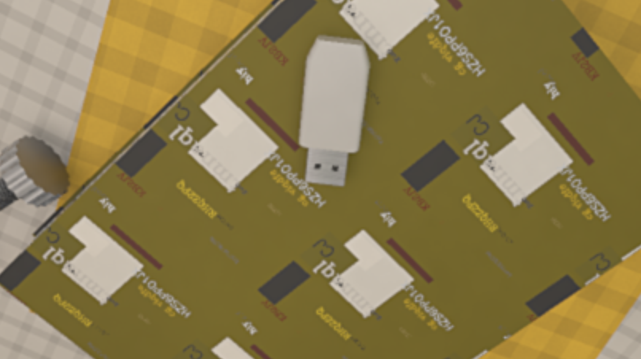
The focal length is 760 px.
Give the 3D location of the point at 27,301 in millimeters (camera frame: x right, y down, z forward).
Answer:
(-100, 42, 263)

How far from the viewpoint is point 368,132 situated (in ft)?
0.76

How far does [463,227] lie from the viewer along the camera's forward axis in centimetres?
24.2

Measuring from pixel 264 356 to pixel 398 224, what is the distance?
0.230 feet

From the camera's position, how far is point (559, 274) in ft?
0.81

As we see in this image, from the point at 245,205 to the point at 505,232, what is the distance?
83mm

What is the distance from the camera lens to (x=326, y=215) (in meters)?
0.24

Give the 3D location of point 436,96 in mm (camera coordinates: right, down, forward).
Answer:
(34, -25, 224)

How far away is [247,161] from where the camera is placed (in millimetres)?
237

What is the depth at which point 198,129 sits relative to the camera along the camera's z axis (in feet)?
0.77

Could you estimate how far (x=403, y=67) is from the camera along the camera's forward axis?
221 mm

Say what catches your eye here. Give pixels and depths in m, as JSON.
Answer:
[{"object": "plug", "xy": [333, 107], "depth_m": 0.219}, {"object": "bolt", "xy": [23, 178], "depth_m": 0.255}, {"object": "book", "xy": [385, 256], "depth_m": 0.248}]

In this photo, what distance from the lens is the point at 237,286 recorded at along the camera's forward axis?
0.26 metres
